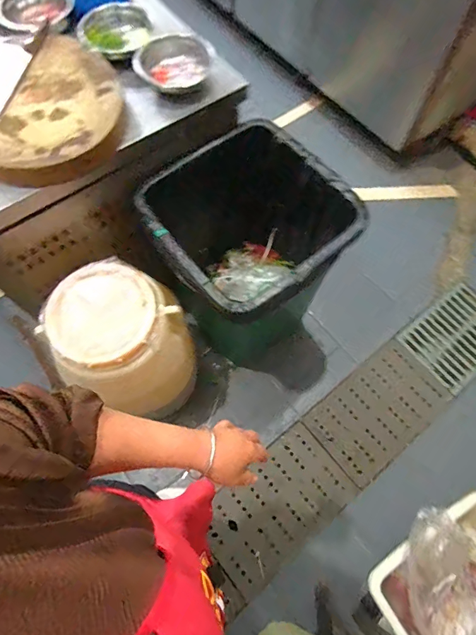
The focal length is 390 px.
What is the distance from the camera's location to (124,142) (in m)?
0.874

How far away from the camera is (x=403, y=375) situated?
1.464 metres

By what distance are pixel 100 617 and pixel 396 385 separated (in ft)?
4.594

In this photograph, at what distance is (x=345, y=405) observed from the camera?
1420 mm

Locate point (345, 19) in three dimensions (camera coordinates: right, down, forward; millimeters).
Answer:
(460, -1283, 1695)

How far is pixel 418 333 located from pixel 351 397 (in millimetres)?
379

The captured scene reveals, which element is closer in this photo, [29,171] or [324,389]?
[29,171]

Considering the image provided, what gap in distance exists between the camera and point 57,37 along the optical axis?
3.037 ft

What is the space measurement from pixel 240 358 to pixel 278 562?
66.5cm

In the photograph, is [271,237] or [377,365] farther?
[377,365]

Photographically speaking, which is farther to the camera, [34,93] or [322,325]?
[322,325]

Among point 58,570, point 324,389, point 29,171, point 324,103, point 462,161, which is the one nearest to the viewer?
point 58,570

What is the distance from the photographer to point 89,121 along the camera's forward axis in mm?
827

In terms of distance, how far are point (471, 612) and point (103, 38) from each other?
1589mm

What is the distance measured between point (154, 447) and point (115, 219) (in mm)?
746

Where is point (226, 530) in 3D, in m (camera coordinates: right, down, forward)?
(-0.037, 0.674, 1.246)

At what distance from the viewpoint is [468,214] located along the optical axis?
5.760 ft

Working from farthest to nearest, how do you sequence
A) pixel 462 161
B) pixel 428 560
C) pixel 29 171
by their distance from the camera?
pixel 462 161
pixel 428 560
pixel 29 171

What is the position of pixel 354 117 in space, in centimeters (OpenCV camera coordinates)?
(56.4, -97.0, 190.8)

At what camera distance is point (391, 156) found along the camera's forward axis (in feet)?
6.150

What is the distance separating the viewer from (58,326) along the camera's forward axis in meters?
0.919

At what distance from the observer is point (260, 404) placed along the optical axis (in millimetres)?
1481

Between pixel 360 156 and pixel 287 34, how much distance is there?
0.706 m
